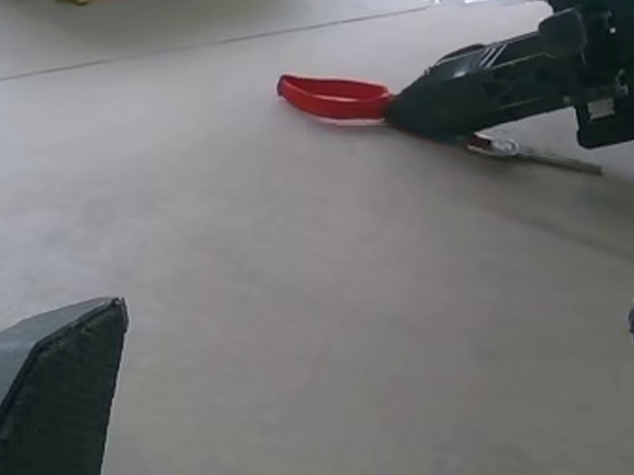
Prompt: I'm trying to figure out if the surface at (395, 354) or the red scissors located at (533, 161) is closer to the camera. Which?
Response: surface at (395, 354)

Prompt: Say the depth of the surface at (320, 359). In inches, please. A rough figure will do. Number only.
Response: 6

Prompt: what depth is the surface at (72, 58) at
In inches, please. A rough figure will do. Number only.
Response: 13

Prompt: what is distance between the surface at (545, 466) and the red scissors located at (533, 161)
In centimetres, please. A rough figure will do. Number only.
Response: 16

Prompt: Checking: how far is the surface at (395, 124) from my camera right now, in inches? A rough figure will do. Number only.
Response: 12

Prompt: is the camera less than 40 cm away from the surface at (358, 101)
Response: Yes

